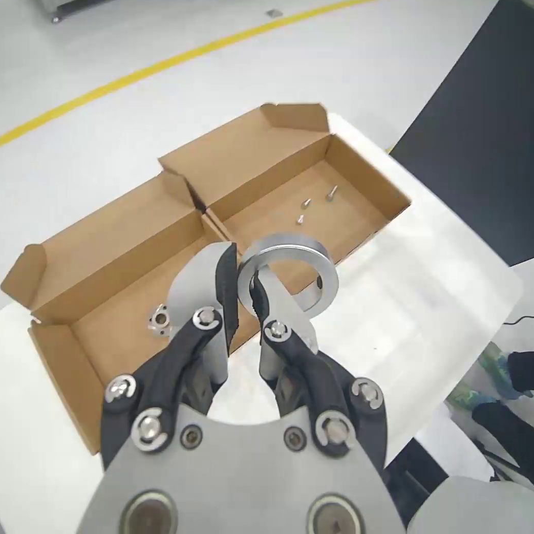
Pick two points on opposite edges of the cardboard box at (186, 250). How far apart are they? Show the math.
Real size ≈ 65.5 cm
Edge pixels: (44, 362), (334, 135)
Apparent size = √((334 - 44)² + (362 - 135)²) = 368 px
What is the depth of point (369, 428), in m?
0.065
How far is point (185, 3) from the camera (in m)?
2.037
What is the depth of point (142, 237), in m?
0.417
